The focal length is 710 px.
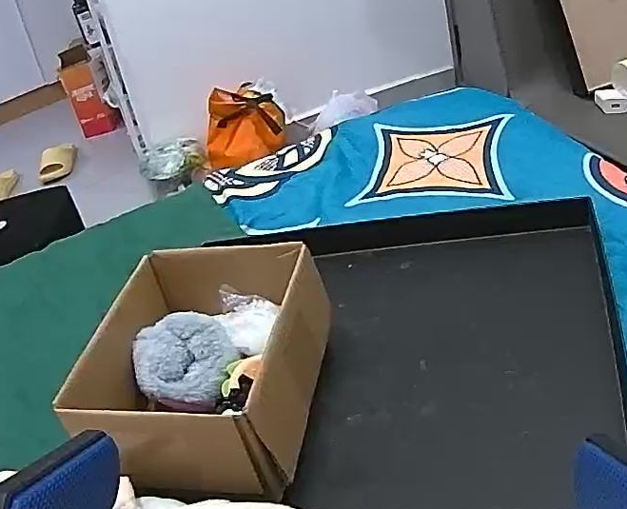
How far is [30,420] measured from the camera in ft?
2.038

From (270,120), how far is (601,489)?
1.590m

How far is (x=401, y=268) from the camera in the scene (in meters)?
0.667

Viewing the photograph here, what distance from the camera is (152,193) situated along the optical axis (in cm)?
170.1

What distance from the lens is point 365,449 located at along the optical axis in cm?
50.1

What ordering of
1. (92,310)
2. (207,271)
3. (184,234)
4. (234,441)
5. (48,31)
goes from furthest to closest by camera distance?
1. (48,31)
2. (184,234)
3. (92,310)
4. (207,271)
5. (234,441)

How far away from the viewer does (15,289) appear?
2.664ft

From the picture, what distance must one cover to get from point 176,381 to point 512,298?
28.9 cm

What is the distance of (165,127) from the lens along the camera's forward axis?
1.812 meters

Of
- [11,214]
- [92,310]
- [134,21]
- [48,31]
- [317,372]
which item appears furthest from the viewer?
[48,31]

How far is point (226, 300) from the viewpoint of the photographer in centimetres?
58.3

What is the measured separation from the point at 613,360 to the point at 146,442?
0.349 metres

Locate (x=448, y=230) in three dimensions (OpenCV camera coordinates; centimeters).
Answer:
(13.0, -2.3, 67.6)

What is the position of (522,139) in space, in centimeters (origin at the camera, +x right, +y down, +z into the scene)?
(24.6, -13.7, 80.7)

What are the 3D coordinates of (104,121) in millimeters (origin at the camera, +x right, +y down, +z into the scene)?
(-703, -446, 2285)

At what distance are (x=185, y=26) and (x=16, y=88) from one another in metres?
1.337

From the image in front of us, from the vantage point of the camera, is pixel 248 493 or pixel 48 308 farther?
pixel 48 308

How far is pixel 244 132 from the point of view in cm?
164.8

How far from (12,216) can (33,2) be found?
1.455 meters

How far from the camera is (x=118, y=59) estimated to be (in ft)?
5.612

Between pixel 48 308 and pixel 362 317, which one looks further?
pixel 48 308

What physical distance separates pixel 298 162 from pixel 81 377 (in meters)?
0.472
